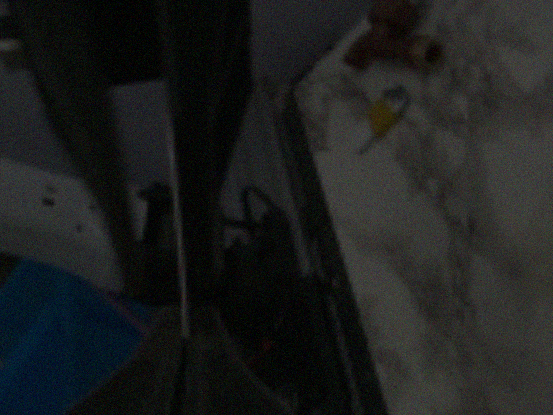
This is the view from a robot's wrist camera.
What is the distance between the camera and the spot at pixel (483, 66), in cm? 49.2
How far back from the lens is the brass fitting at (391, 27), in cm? 56.0
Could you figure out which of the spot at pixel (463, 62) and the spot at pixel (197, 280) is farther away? spot at pixel (463, 62)
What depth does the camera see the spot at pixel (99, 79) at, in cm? 15.1
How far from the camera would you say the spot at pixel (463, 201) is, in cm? 45.2
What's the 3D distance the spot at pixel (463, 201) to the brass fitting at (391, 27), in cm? 18.4
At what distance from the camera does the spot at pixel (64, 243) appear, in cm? 42.8
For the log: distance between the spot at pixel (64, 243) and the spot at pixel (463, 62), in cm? 32.2
